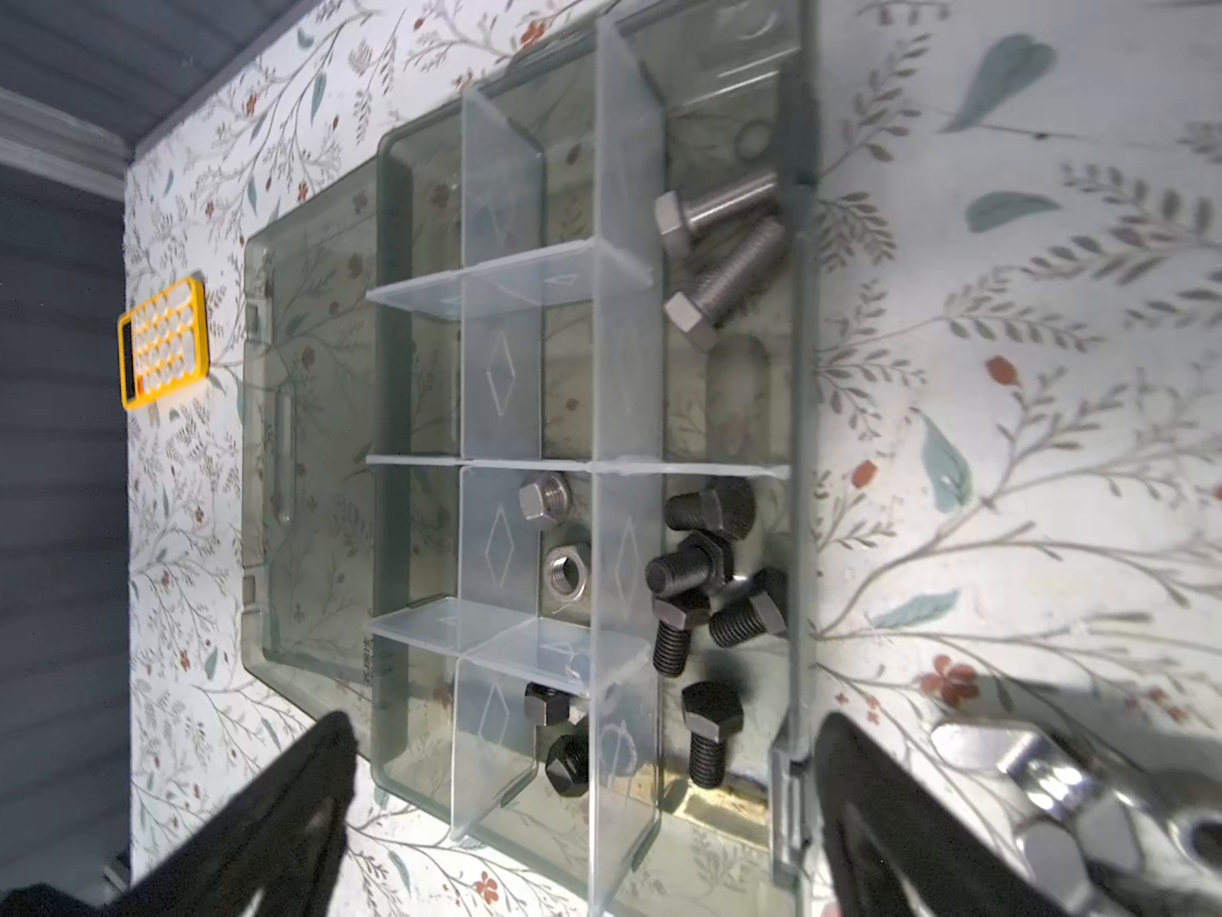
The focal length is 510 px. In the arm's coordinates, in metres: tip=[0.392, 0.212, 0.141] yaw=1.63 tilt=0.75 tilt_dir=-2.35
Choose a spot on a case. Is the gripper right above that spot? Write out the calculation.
Case: pixel (801, 399)
Going straight down, the gripper lands at: (742, 612)
Offset right in the picture ≈ 0.028 m
Offset up in the picture ≈ 0.067 m
Picture right, in the arm's axes = (cos(yaw), sin(yaw)) = (cos(1.63), sin(1.63)) = (-0.059, 0.998)
Picture up, in the arm's axes = (-sin(yaw), cos(yaw)) = (-0.998, -0.059)
Move = offset right * picture right + offset up * picture up = 0.028 * (-0.059, 0.998) + 0.067 * (-0.998, -0.059) = (-0.069, 0.024) m
Target = tip + move = (0.392, 0.212) + (-0.069, 0.024) = (0.323, 0.236) m
Length of the move = sqrt((-0.069)^2 + 0.024^2) = 0.073 m
Lined up (within 0.02 m)? 0.073 >= 0.02, so no
